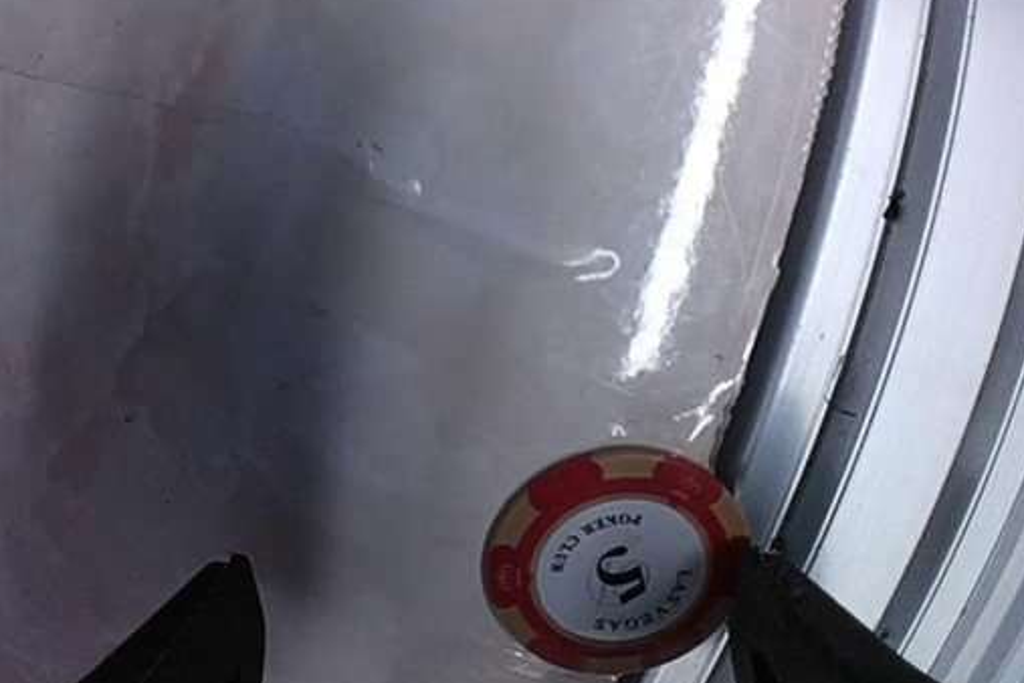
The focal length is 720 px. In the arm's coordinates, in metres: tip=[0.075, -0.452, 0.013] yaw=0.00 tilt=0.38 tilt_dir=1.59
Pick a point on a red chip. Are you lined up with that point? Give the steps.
Red chip: at (615, 552)
Going straight down, the gripper lands at: (493, 579)
Offset right in the image ≈ 0.018 m
Offset up in the image ≈ 0.004 m
Image right, in the arm's axes = (cos(yaw), sin(yaw)) = (cos(0.00), sin(0.00)) = (1.000, 0.000)
Image up, in the arm's axes = (-sin(yaw), cos(yaw)) = (0.000, 1.000)
Move = offset right × image right + offset up × image up = 0.018 × (1.000, 0.000) + 0.004 × (0.000, 1.000) = (0.018, 0.004) m
Target = tip + move = (0.075, -0.452) + (0.018, 0.004) = (0.093, -0.448) m
Distance to move = √(0.018² + 0.004²) = 0.018 m
Lined up (within 0.02 m)? 0.018 < 0.02, so yes
